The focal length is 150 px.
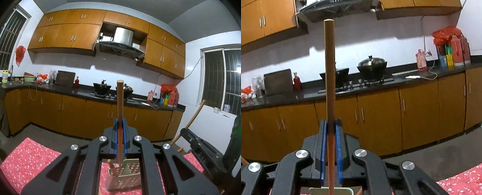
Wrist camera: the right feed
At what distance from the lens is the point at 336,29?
1683mm

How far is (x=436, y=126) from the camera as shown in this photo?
1.389m

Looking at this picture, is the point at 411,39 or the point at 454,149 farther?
the point at 411,39

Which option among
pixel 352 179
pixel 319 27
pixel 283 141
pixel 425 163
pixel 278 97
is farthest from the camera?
pixel 319 27

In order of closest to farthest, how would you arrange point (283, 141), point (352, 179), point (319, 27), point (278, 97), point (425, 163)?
point (352, 179) → point (425, 163) → point (283, 141) → point (278, 97) → point (319, 27)

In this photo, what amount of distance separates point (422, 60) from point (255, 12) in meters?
2.017

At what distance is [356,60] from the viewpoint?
1764 millimetres

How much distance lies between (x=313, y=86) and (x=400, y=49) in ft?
3.774

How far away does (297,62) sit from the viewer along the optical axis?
172.9 cm

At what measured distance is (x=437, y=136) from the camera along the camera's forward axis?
4.654ft

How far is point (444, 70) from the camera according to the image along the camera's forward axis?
55.55 inches

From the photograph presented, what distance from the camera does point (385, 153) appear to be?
1417 millimetres

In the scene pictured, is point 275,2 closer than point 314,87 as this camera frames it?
Yes

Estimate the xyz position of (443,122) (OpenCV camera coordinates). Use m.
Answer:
(0.843, 0.261, 1.385)

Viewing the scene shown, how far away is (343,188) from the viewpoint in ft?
0.768

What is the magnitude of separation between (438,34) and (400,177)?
2.031m

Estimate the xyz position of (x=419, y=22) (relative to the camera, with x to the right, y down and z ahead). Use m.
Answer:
(0.796, -0.932, 1.712)

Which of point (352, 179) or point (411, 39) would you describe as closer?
point (352, 179)

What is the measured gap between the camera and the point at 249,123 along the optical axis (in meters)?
1.280

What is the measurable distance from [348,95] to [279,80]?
1.016 meters

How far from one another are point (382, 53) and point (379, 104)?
2.419 ft

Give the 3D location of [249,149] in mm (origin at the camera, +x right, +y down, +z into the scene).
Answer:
(-1241, 640, 1347)

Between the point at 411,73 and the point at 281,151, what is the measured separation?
159.2 centimetres
